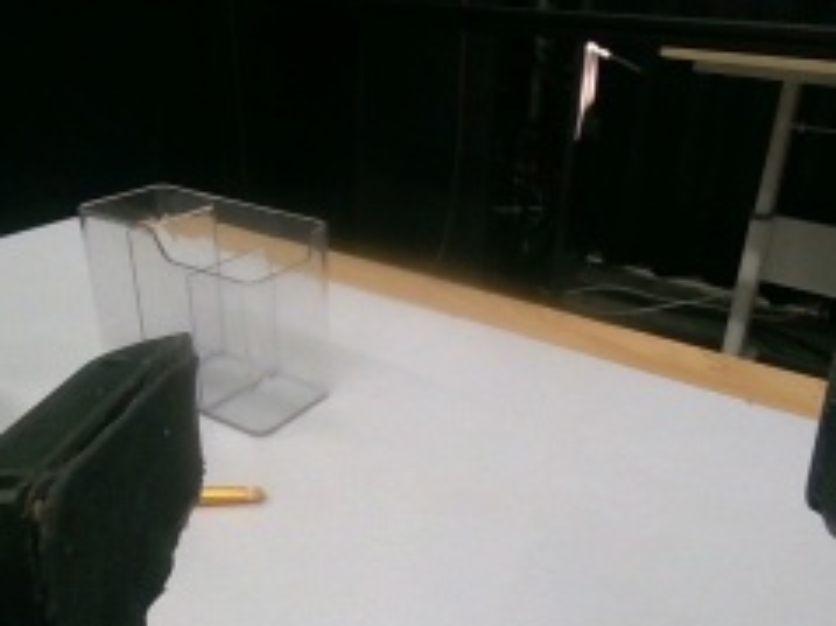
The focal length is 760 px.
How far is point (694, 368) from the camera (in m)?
0.520
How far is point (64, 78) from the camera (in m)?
1.237
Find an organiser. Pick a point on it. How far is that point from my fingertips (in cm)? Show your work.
Where the fingertips would meet: pixel (489, 386), depth ≈ 11.2 cm
Organiser: pixel (208, 306), depth ≈ 37.3 cm
Forward = object depth - fingertip depth = 37.3 - 11.2 = 26.1 cm
Right of the fingertips ≈ -11.7 cm
Down from the fingertips ≈ -2.4 cm
Distance = √(forward² + right² + down²) = √(26.1² + (-11.7)² + (-2.4)²) = 28.7 cm
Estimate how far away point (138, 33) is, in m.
1.351
